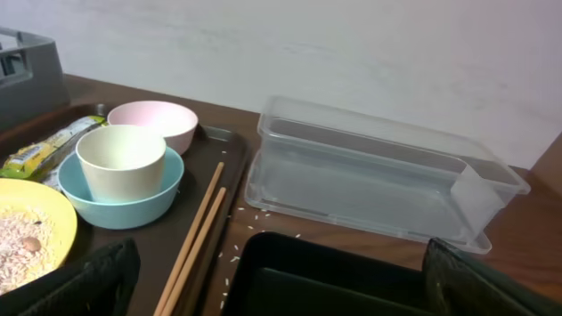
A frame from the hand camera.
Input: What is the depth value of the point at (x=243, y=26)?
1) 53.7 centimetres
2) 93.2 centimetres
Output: 1) 53.7 centimetres
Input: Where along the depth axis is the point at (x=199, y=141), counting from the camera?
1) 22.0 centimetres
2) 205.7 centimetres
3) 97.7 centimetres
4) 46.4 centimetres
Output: 4) 46.4 centimetres
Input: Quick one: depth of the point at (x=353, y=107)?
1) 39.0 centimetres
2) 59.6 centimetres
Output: 2) 59.6 centimetres
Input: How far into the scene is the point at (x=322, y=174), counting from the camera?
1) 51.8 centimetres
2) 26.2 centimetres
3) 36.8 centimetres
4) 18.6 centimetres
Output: 3) 36.8 centimetres
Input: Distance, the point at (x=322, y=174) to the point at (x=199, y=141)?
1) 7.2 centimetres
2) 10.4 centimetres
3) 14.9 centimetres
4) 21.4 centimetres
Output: 4) 21.4 centimetres
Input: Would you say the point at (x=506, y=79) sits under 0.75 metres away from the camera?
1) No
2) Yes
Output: 2) Yes
